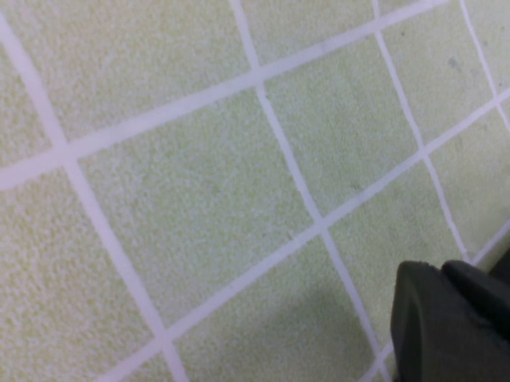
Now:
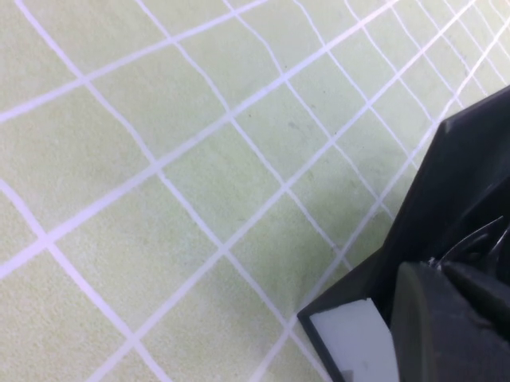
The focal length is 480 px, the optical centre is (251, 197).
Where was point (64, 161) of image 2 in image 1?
[122, 30]
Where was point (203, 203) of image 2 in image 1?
[309, 149]
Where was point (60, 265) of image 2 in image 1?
[79, 198]
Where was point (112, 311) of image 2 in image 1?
[143, 288]
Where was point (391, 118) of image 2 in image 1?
out of view
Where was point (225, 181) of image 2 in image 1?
[347, 123]
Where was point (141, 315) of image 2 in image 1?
[184, 302]
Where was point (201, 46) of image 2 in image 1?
out of view
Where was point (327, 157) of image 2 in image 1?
[485, 122]
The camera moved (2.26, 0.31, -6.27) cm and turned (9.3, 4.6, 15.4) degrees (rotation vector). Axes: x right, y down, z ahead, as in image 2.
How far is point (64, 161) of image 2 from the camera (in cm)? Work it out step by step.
Same point in image 1: (122, 30)
Lens distortion: small
Without the rotation = (122, 30) rotated by (-9.3, -4.6, -15.4) degrees = (56, 153)
Shift in x = 56 - 64 = -8 px, too small to triangulate
Estimated depth: about 16.2 cm
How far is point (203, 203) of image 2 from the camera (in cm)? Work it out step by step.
Same point in image 1: (309, 149)
Lens distortion: small
Without the rotation = (309, 149) rotated by (-9.3, -4.6, -15.4) degrees = (266, 218)
Shift in x = 266 - 203 = 63 px
Pixels from centre = 266 - 251 = 15 px
Depth = (focal length * move right - pixels from centre * move ahead) / shift = (480 * 2.26 - 15 * (-6.27)) / 63 = (1084.8 - (-94.05)) / 63 = 1178.85 / 63 = 18.7 cm
